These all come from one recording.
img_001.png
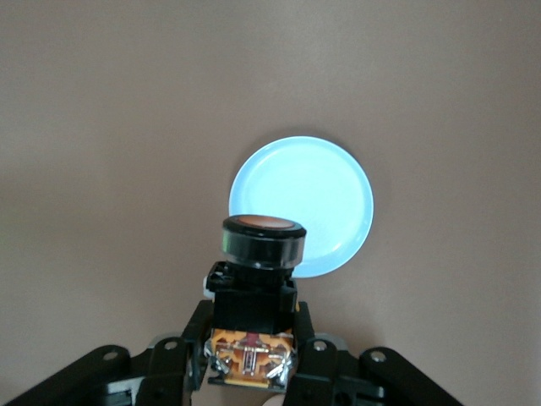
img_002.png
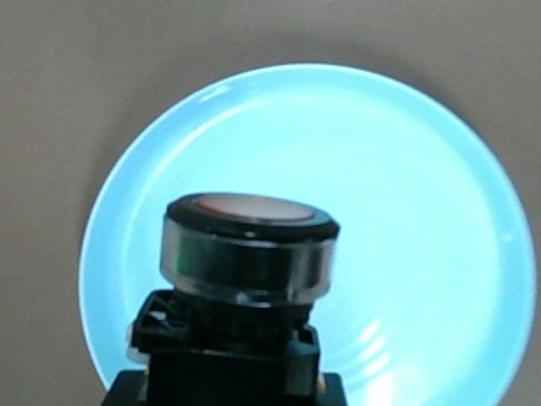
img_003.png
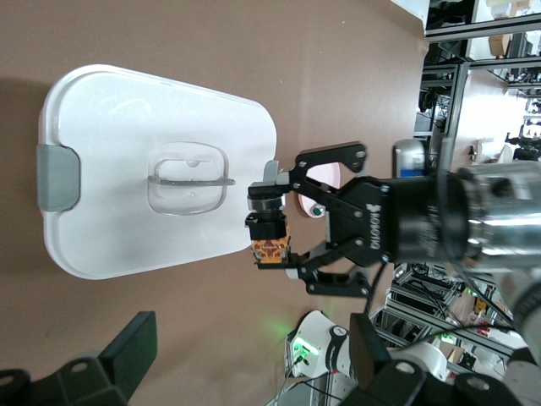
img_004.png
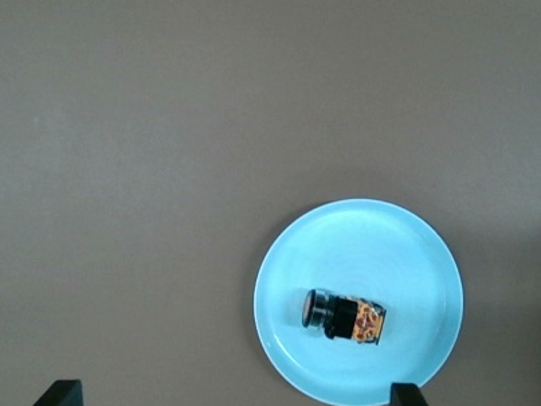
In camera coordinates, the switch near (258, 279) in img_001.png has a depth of 5.3 inches.
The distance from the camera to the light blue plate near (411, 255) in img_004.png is 18.7 inches.
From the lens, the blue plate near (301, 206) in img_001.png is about 17.3 inches away.
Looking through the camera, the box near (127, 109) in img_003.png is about 14.1 inches away.
